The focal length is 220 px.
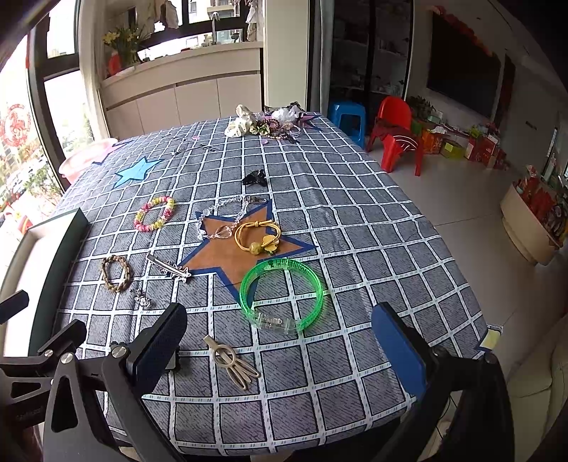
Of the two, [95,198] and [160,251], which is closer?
[160,251]

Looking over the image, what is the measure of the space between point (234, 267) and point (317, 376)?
13.5 cm

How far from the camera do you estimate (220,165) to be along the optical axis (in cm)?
37.5

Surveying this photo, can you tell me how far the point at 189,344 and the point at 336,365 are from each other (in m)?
0.13

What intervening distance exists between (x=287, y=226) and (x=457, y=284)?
23.1 cm

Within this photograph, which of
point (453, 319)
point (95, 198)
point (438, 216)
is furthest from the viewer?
point (438, 216)

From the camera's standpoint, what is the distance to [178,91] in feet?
3.52

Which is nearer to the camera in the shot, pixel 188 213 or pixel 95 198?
pixel 188 213

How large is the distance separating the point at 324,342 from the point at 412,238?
0.19 m

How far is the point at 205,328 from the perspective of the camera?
7.11 inches

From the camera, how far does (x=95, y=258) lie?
22.8 cm

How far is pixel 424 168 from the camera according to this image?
155.6cm

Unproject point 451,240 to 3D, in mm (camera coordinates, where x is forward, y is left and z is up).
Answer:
(1016, -1048, 17)

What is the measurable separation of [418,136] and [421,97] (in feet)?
3.39

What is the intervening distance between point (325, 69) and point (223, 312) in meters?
1.47

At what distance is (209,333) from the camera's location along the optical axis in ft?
0.58

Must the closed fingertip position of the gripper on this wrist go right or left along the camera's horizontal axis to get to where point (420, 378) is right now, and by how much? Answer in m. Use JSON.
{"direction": "right", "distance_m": 0.049}

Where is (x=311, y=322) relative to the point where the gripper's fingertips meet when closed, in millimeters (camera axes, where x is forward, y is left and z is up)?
(58, -29, -35)

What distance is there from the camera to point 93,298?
7.44 inches

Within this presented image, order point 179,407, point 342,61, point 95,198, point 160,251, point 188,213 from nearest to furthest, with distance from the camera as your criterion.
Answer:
point 179,407
point 160,251
point 188,213
point 95,198
point 342,61

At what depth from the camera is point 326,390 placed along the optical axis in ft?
0.47

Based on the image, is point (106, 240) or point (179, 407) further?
point (106, 240)

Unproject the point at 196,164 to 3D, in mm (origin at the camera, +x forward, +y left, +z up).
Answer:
(384, 159, 153)

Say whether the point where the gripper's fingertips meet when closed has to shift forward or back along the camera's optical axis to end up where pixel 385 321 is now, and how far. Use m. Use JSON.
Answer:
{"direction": "back", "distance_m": 0.042}

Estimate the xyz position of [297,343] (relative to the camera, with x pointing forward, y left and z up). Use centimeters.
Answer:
(17.3, -1.6, -8.6)

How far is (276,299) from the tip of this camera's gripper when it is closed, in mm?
75

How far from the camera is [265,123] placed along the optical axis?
47.7 cm
